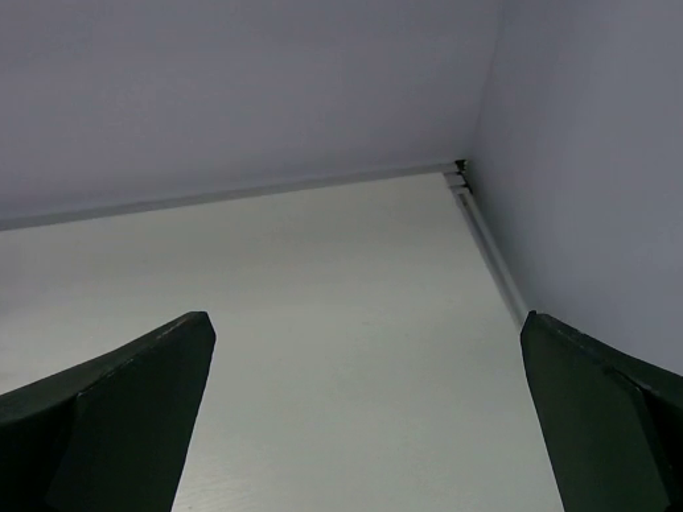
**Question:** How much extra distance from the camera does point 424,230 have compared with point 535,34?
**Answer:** approx. 4.8 inches

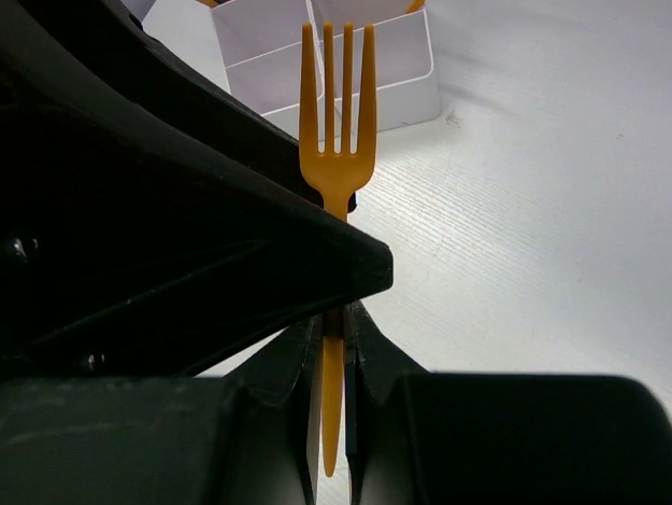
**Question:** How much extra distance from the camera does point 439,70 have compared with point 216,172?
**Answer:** approx. 13.4 inches

